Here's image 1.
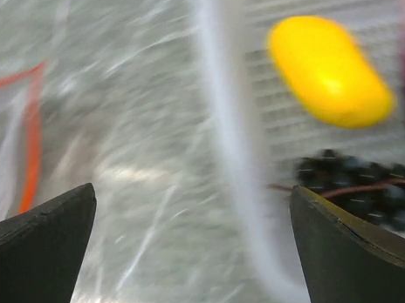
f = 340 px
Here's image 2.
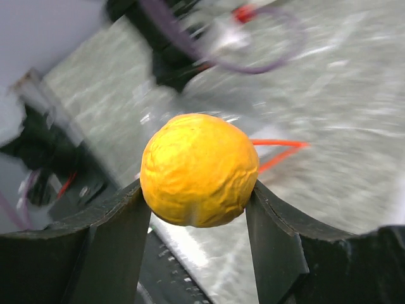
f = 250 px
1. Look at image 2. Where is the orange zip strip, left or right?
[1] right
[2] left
1
